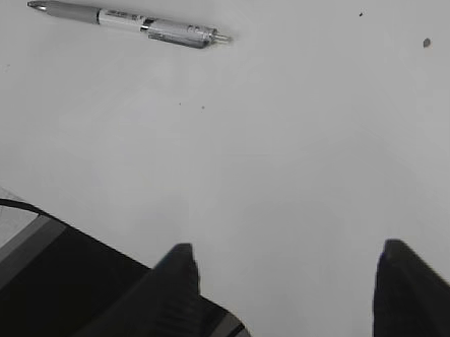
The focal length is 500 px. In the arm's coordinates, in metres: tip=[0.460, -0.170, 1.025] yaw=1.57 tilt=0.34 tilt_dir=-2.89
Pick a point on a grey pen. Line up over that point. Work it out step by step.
Grey pen: pixel (175, 32)
Going straight down, the gripper lands at: (306, 156)
Error right in the image ≈ -0.095 m
Error up in the image ≈ 0.089 m
Image right, in the arm's axes = (cos(yaw), sin(yaw)) = (cos(1.57), sin(1.57)) = (0.001, 1.000)
Image up, in the arm's axes = (-sin(yaw), cos(yaw)) = (-1.000, 0.001)
Move = error right × image right + error up × image up = -0.095 × (0.001, 1.000) + 0.089 × (-1.000, 0.001) = (-0.089, -0.095) m
Goal = tip + move = (0.460, -0.170) + (-0.089, -0.095) = (0.371, -0.265) m
Length of the move = √((-0.089)² + (-0.095)²) = 0.130 m
Lined up before the move (within 0.02 m)? 0.130 ≥ 0.02, so no
